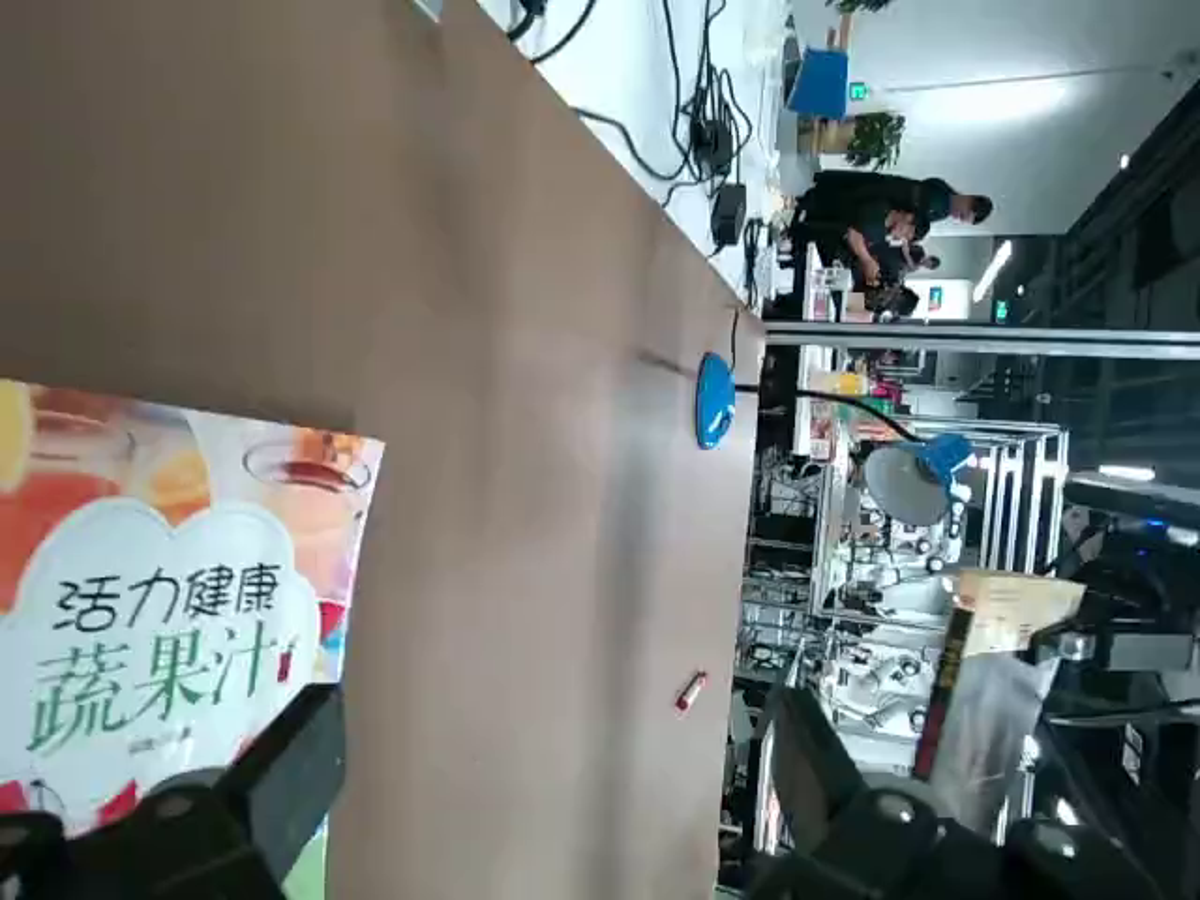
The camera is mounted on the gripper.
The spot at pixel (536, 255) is 0 mm above the table.
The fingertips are 178 mm off the table.
